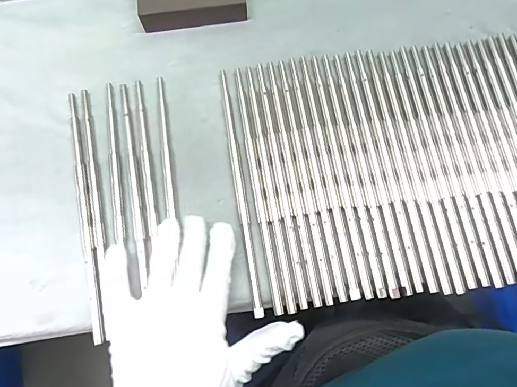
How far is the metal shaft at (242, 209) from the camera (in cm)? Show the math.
Edge pixels: (221, 70), (260, 318)
True size ≈ 20.7 cm
Size in the image = sqrt((260 - 221)^2 + (318 - 70)^2) = 251 px
Focal length ≈ 410 px
Distance = focal length * true size / size in the image = 410 * 20.7 / 251 = 33.8 cm
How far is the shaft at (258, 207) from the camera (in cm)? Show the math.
Edge pixels: (249, 71), (280, 314)
True size ≈ 20.2 cm
Size in the image = sqrt((280 - 249)^2 + (314 - 71)^2) = 245 px
Distance = focal length * true size / size in the image = 410 * 20.2 / 245 = 33.8 cm
